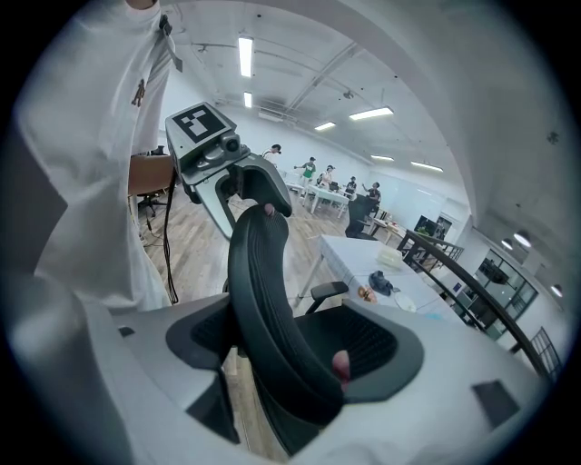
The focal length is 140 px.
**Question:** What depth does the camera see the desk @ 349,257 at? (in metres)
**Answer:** 0.887 m

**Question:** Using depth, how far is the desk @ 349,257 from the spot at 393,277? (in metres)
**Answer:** 0.357 m

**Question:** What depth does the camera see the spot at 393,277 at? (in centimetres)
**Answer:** 80.4 cm

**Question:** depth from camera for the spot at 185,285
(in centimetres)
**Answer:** 106.5 cm

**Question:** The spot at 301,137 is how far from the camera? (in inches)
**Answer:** 188.1 in

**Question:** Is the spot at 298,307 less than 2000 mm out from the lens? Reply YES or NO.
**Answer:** YES

